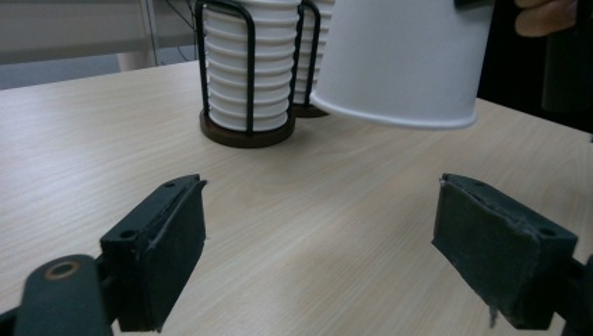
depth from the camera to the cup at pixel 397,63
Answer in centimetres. The cup at pixel 397,63 sits about 14.6 cm away.
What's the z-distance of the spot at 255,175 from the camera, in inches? Its depth is about 10.2 in.
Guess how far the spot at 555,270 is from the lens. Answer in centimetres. Roughly 6.4 cm.
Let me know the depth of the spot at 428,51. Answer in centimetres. That's 14.3 cm.
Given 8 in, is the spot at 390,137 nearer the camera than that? no
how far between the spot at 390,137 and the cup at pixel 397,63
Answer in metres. I'd say 0.200 m.
